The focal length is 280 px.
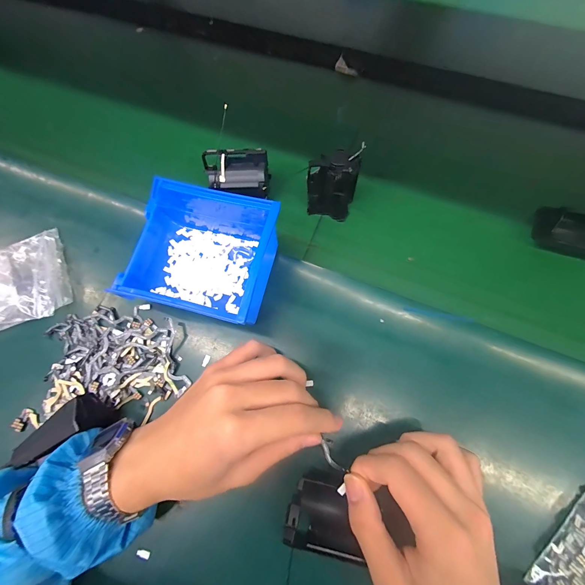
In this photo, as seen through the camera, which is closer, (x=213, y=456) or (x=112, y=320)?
(x=213, y=456)

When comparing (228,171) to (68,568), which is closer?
(68,568)

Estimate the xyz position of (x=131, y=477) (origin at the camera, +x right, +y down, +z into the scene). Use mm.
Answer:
(-108, 124, 189)

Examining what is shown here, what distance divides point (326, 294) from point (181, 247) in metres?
0.165

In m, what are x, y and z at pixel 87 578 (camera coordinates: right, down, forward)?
(-0.171, 0.238, 0.236)

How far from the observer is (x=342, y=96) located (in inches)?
15.48

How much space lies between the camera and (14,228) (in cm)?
33.6

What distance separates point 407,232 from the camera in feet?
1.121

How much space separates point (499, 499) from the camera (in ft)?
0.758

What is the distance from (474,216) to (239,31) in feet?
1.449

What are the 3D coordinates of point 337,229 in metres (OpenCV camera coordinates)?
(0.053, -0.074, 0.329)

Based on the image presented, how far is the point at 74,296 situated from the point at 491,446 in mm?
429

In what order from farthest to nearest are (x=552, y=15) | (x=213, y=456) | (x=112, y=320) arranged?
(x=552, y=15) → (x=112, y=320) → (x=213, y=456)

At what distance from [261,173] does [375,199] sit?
0.135 m

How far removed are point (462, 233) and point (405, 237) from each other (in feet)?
0.223

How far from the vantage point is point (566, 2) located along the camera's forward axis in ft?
1.874

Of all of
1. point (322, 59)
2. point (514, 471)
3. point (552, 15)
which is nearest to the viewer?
point (514, 471)

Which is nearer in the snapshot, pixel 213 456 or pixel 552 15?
pixel 213 456

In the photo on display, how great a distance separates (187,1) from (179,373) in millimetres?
847

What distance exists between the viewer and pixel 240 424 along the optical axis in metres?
0.166

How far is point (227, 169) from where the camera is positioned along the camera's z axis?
31.0 cm

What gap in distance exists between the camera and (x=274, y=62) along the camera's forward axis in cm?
42.2

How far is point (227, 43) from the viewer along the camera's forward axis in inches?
16.98
